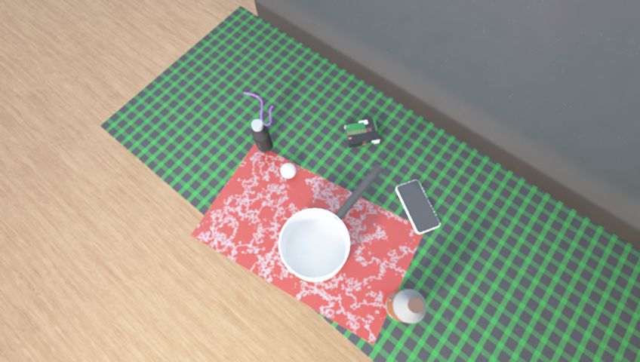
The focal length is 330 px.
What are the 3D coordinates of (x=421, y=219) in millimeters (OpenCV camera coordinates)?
(274, 105, 887)

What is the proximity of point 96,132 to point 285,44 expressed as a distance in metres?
1.602

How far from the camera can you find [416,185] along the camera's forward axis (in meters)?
0.923

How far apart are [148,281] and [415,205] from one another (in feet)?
4.929

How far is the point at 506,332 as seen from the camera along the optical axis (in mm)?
789

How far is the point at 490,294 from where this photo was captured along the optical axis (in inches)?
32.36

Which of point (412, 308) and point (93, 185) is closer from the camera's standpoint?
point (412, 308)

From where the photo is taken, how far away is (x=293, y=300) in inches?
65.93

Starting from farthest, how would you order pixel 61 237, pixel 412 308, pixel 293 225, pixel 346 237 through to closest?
pixel 61 237, pixel 293 225, pixel 346 237, pixel 412 308

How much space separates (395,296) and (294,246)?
28.9 centimetres

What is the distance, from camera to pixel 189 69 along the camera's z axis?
1.106 metres

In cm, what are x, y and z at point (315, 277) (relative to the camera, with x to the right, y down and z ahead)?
(-1.3, 24.7, 84.3)

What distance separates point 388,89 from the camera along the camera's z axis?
1146 mm

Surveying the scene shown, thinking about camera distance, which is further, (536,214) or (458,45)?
(536,214)

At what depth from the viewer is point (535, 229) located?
878 mm

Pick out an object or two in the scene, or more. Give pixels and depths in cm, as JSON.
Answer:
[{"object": "phone", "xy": [417, 207], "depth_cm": 90.0}, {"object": "box", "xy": [361, 133], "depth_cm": 96.9}, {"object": "bottle", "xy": [406, 306], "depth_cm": 68.1}, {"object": "ball", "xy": [288, 170], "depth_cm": 91.4}]

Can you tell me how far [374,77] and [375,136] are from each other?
29.6 centimetres

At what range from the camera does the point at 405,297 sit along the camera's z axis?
695mm
